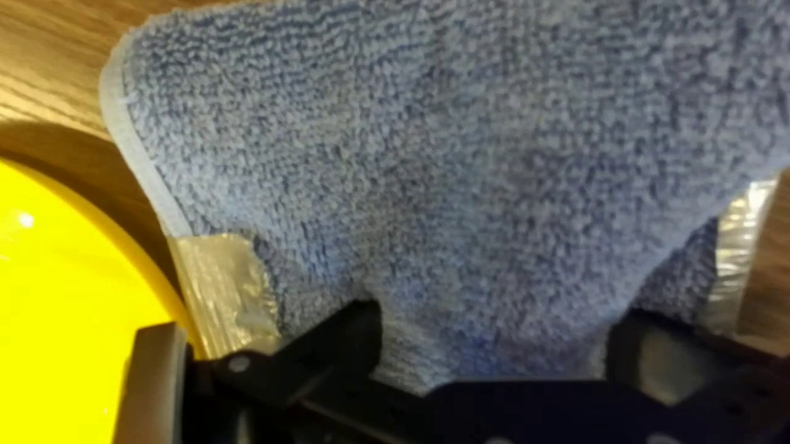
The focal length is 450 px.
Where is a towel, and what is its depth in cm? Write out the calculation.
Location: (473, 158)
Edges: (149, 196), (733, 196)
Apparent size = 733 - 149 = 584 px
Actual size ≈ 15.3 cm
Distance from the camera = focal length × actual size / apparent size = 450 × 15.3 / 584 = 11.8 cm
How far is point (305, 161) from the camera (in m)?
0.121
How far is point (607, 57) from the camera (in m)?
0.100
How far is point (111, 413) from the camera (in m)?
0.172
